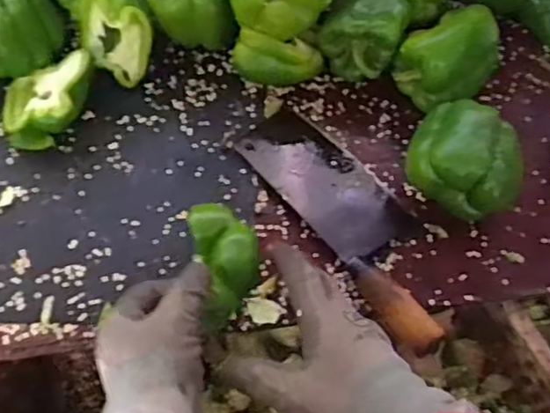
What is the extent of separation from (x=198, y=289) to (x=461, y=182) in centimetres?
26.9

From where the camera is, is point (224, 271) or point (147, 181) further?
point (147, 181)

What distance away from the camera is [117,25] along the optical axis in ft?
2.145

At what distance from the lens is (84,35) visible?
0.667 metres

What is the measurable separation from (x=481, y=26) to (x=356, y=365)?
388 millimetres

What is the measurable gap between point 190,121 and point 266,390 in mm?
356

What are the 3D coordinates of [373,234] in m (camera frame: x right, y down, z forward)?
(0.091, 0.026, 0.618)

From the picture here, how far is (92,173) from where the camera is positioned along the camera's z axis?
65.2 centimetres

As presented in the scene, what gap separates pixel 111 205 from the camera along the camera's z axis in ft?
2.084

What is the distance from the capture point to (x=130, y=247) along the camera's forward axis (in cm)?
61.6

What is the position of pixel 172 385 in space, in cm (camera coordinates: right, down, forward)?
(-5.9, 10.3, 38.6)

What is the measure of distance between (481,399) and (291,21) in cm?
39.9

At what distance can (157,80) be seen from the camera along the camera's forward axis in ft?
2.326

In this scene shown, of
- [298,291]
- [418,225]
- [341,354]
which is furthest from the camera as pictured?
[418,225]

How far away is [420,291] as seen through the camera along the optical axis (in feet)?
1.950

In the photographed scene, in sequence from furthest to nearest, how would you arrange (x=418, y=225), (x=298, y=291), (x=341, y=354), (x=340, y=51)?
1. (x=340, y=51)
2. (x=418, y=225)
3. (x=298, y=291)
4. (x=341, y=354)

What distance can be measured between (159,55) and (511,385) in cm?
48.9

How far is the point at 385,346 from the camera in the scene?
1.355ft

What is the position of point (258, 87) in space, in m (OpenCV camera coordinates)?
(-0.017, -0.124, 0.698)

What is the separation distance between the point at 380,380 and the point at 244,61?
38.8cm

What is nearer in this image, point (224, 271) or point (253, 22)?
point (224, 271)

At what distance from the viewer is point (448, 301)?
0.590 m

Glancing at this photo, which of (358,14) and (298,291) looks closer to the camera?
(298,291)
